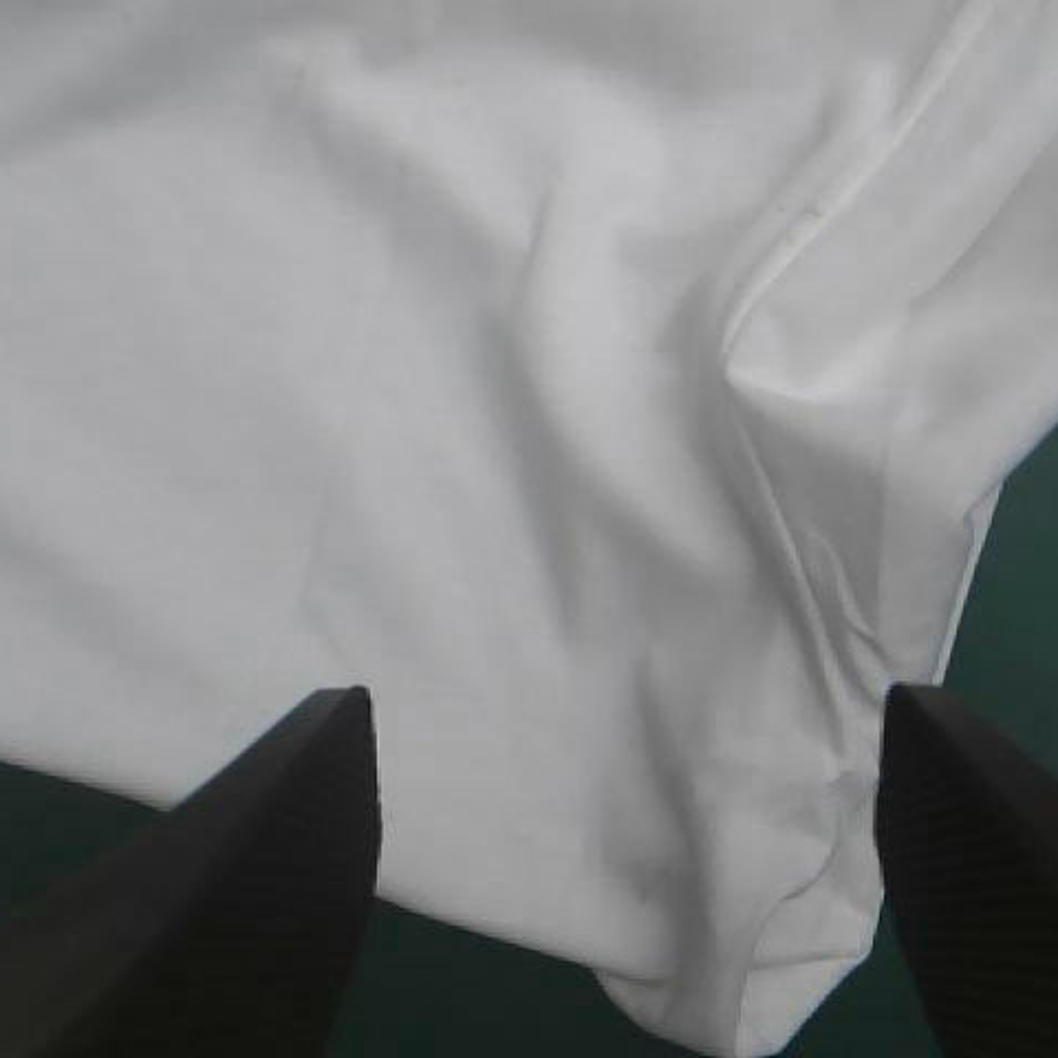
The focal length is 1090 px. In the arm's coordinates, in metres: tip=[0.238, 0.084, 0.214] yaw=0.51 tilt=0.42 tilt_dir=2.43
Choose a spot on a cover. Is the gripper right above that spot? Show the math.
Cover: pixel (457, 486)
Where the gripper would land: (695, 642)
Error right in the image: about -0.059 m
Error up in the image: about 0.034 m
Image right, in the arm's axes = (cos(yaw), sin(yaw)) = (cos(0.51), sin(0.51)) = (0.873, 0.488)
Image up, in the arm's axes = (-sin(yaw), cos(yaw)) = (-0.488, 0.873)
Move = error right * image right + error up * image up = -0.059 * (0.873, 0.488) + 0.034 * (-0.488, 0.873) = (-0.068, 0.001) m
New position = tip + move = (0.238, 0.084) + (-0.068, 0.001) = (0.170, 0.085) m
Length of the move = sqrt((-0.068)^2 + 0.001^2) = 0.068 m
Lined up (within 0.02 m)? 0.068 >= 0.02, so no
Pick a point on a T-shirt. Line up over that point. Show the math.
T-shirt: pixel (349, 331)
Where the gripper would land: (695, 642)
Error right in the image: about -0.087 m
Error up in the image: about 0.072 m
Image right, in the arm's axes = (cos(yaw), sin(yaw)) = (cos(0.51), sin(0.51)) = (0.873, 0.488)
Image up, in the arm's axes = (-sin(yaw), cos(yaw)) = (-0.488, 0.873)
Move = error right * image right + error up * image up = -0.087 * (0.873, 0.488) + 0.072 * (-0.488, 0.873) = (-0.111, 0.020) m
New position = tip + move = (0.238, 0.084) + (-0.111, 0.020) = (0.127, 0.104) m
Length of the move = sqrt((-0.111)^2 + 0.020^2) = 0.113 m
Lined up already (within 0.02 m)? 0.113 >= 0.02, so no
